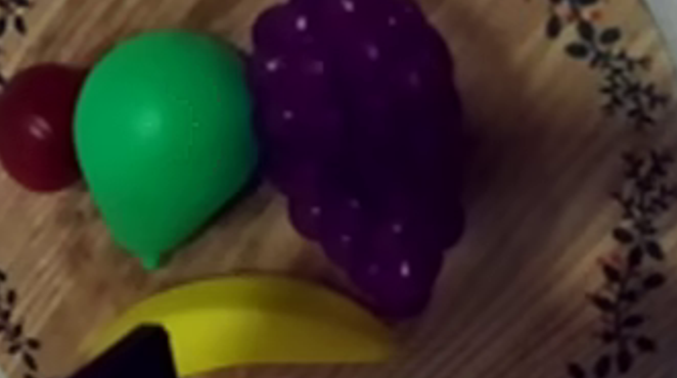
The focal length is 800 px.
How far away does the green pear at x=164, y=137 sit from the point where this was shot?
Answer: I'd estimate 254mm.
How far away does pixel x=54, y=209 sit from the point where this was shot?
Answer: I'd estimate 336mm.
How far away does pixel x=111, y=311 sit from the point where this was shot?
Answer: I'd estimate 339mm.
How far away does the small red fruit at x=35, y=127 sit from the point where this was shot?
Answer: I'd estimate 281mm.
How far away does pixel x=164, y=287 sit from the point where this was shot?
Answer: I'd estimate 327mm.
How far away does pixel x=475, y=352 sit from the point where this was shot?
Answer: I'd estimate 294mm.
